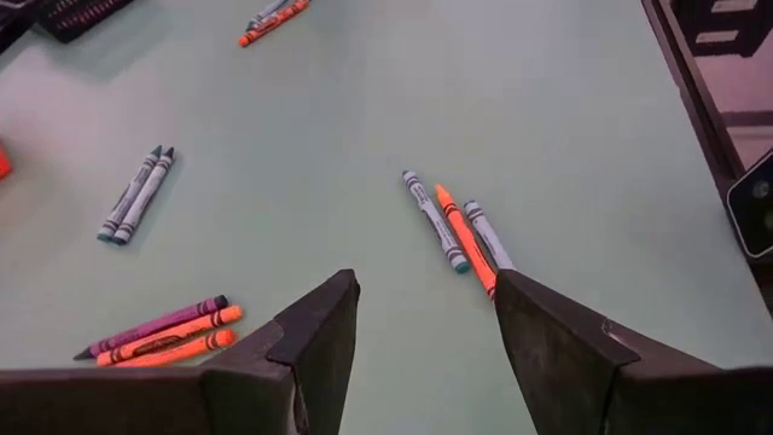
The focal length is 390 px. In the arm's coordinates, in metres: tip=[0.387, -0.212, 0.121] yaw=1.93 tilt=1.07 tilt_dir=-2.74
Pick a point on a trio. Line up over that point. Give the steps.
Trio: at (458, 227)
Going straight down, the gripper lands at: (430, 408)
Error right in the picture ≈ 0.024 m
Error up in the picture ≈ 0.095 m
Picture right, in the arm's axes = (cos(yaw), sin(yaw)) = (cos(1.93), sin(1.93)) = (-0.352, 0.936)
Picture up, in the arm's axes = (-sin(yaw), cos(yaw)) = (-0.936, -0.352)
Move = error right · picture right + error up · picture up = 0.024 · (-0.352, 0.936) + 0.095 · (-0.936, -0.352) = (-0.097, -0.011) m
Target = tip + move = (0.387, -0.212) + (-0.097, -0.011) = (0.290, -0.223) m
Length of the move = √((-0.097)² + (-0.011)²) = 0.098 m
Lined up to begin with (within 0.02 m)? 0.098 ≥ 0.02, so no
